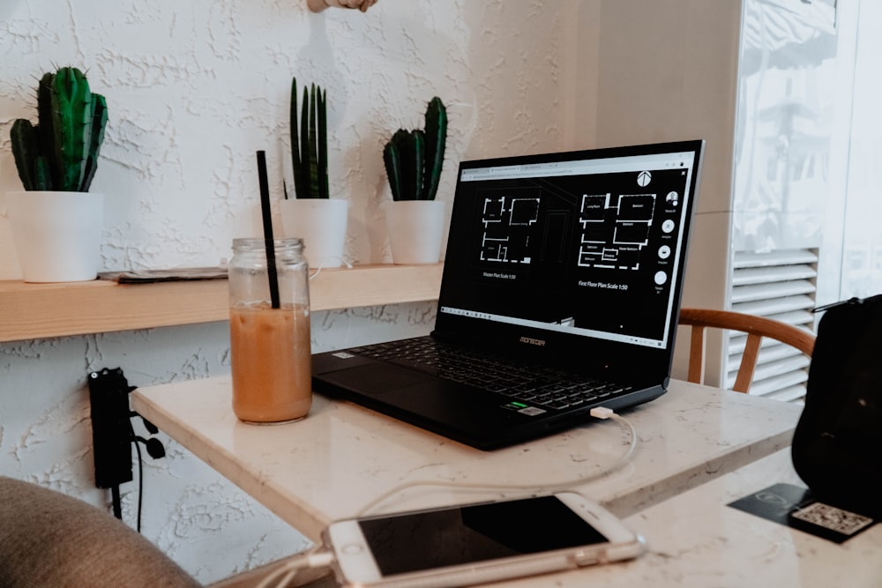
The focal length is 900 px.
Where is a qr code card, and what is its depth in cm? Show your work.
Position in the image: (832, 518)
Edges: (790, 513), (871, 524)
Size in the image = sqrt((871 - 790)^2 + (524 - 513)^2) = 82 px
Actual size ≈ 5.2 cm
Distance = focal length * actual size / size in the image = 900 * 5.2 / 82 = 57.1 cm
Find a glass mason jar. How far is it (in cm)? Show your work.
Position in the image: (269, 333)
Edges: (264, 240), (272, 421)
Size in the image = sqrt((272 - 264)^2 + (421 - 240)^2) = 181 px
Actual size ≈ 15.1 cm
Distance = focal length * actual size / size in the image = 900 * 15.1 / 181 = 75.1 cm
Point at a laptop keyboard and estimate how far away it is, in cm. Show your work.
Position in the image: (494, 374)
Edges: (348, 350), (629, 390)
Size in the image = sqrt((629 - 348)^2 + (390 - 350)^2) = 284 px
Actual size ≈ 26.6 cm
Distance = focal length * actual size / size in the image = 900 * 26.6 / 284 = 84.3 cm
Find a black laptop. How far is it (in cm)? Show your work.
Position in the image: (540, 299)
Edges: (397, 418), (701, 153)
Size in the image = sqrt((701 - 397)^2 + (418 - 153)^2) = 403 px
Actual size ≈ 38.7 cm
Distance = focal length * actual size / size in the image = 900 * 38.7 / 403 = 86.4 cm
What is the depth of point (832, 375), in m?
0.585
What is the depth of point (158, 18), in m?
1.143
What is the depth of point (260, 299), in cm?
76.1
